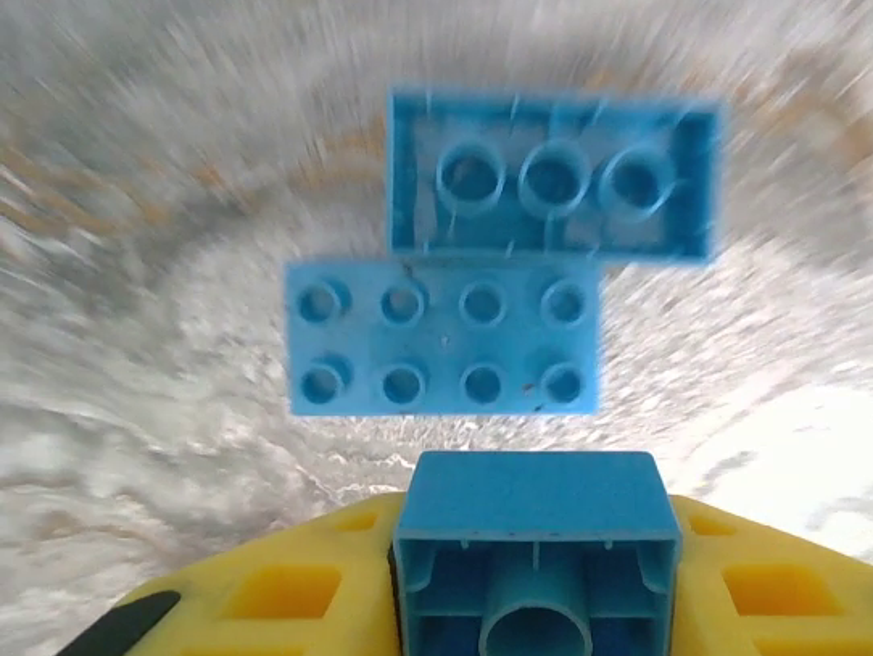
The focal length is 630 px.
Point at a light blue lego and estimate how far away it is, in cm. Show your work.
Pixel: (388, 337)
Edges: (287, 337), (598, 337)
Size in pixels = 598 - 287 = 311 px
Actual size ≈ 6.2 cm
Depth = focal length × actual size / size in pixels = 630 × 6.2 / 311 = 12.6 cm
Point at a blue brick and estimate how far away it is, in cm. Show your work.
Pixel: (535, 558)
Edges: (397, 565), (675, 565)
Size in pixels = 675 - 397 = 278 px
Actual size ≈ 3.0 cm
Depth = focal length × actual size / size in pixels = 630 × 3.0 / 278 = 6.8 cm
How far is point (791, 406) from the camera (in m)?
0.153
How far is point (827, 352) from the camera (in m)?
0.151
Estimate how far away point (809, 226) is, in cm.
14.7
